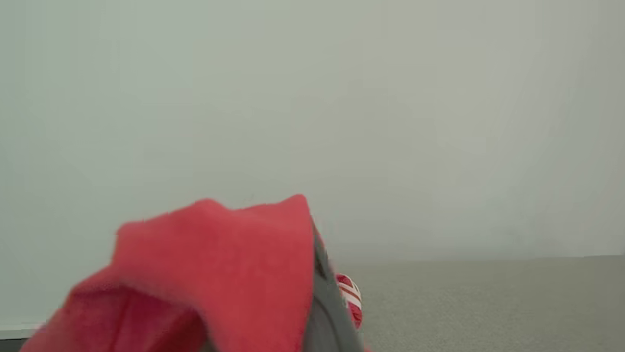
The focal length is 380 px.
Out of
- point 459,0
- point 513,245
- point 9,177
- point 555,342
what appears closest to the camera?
point 555,342

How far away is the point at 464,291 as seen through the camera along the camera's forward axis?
54.4 cm

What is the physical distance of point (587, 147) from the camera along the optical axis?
3.004ft

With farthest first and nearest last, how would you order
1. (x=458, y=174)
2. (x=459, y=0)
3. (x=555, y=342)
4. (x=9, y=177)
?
(x=458, y=174), (x=459, y=0), (x=9, y=177), (x=555, y=342)

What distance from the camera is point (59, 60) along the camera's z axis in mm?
555

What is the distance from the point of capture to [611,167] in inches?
37.98

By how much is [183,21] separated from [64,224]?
409 millimetres

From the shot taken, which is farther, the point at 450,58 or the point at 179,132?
the point at 450,58

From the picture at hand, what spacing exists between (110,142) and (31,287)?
32.0cm

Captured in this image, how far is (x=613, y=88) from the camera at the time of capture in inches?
34.56

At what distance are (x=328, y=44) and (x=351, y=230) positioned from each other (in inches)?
14.97

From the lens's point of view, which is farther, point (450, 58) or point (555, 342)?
point (450, 58)

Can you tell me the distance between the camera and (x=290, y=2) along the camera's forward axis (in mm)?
630

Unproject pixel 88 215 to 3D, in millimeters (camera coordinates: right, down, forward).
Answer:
(-402, 69, 634)

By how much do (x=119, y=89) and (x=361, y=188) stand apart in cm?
48.5

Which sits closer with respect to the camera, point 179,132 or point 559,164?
point 179,132

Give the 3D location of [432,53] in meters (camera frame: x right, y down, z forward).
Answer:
(0.223, -0.230, 0.729)

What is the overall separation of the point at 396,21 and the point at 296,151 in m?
0.294

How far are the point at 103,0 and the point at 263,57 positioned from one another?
0.256m

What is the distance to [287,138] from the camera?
0.700 metres

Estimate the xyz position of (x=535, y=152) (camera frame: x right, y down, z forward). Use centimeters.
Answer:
(50.3, -5.3, 87.3)

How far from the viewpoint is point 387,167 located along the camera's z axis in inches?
30.69

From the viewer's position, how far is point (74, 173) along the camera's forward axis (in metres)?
0.607
